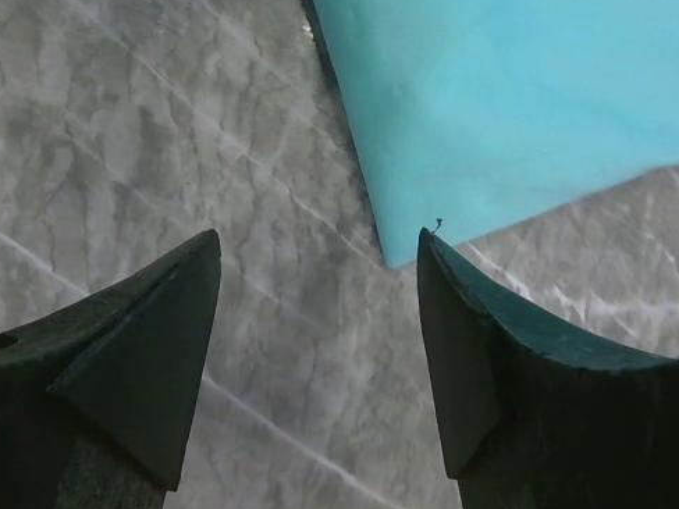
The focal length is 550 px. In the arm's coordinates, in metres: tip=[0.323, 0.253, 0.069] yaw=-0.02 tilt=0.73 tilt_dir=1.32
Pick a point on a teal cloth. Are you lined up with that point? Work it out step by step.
Teal cloth: pixel (544, 14)
Spot straight below the gripper: (292, 204)
Offset right in the image ≈ 0.087 m
Offset up in the image ≈ 0.067 m
Image right, in the arm's axes = (cos(yaw), sin(yaw)) = (cos(-0.02), sin(-0.02)) = (1.000, -0.020)
Image up, in the arm's axes = (-sin(yaw), cos(yaw)) = (0.020, 1.000)
Move = offset right × image right + offset up × image up = 0.087 × (1.000, -0.020) + 0.067 × (0.020, 1.000) = (0.088, 0.065) m
Target = tip + move = (0.323, 0.253) + (0.088, 0.065) = (0.411, 0.318) m
Distance to move = √(0.088² + 0.065²) = 0.109 m
Lined up (within 0.02 m)? 0.109 ≥ 0.02, so no
